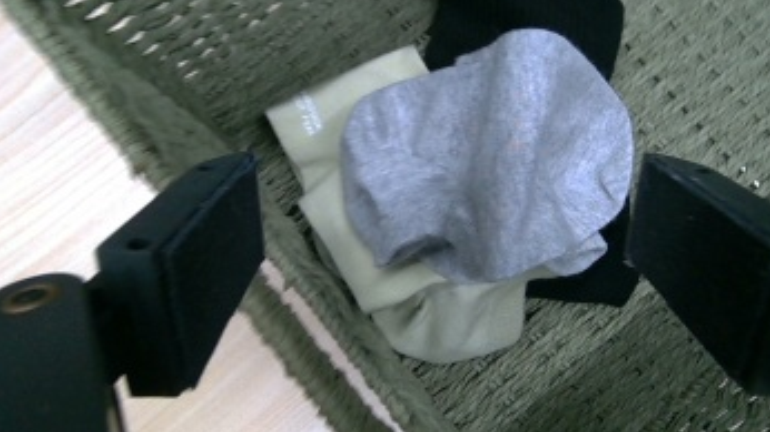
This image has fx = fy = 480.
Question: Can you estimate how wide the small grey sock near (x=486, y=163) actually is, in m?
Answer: Approx. 0.111 m

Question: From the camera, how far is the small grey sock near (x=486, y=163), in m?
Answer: Approx. 0.170 m

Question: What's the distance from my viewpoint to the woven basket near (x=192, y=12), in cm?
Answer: Approx. 18.5 cm

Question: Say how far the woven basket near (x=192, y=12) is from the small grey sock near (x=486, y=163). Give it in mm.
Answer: Approx. 126 mm

